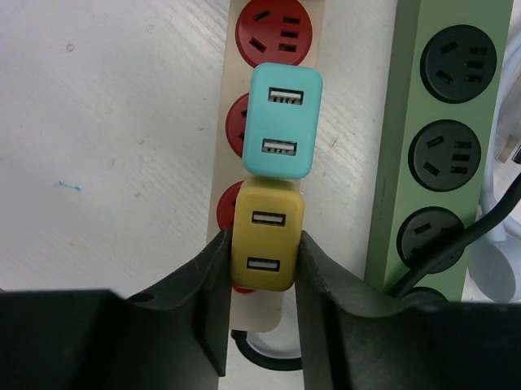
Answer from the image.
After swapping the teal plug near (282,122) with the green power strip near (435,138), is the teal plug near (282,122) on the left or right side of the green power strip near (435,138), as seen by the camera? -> Right.
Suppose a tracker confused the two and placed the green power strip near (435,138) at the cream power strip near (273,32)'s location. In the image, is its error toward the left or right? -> Left.
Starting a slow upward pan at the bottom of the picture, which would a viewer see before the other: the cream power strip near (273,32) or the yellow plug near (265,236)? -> The yellow plug.
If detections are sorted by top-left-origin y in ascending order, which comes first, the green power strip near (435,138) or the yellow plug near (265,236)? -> The green power strip.
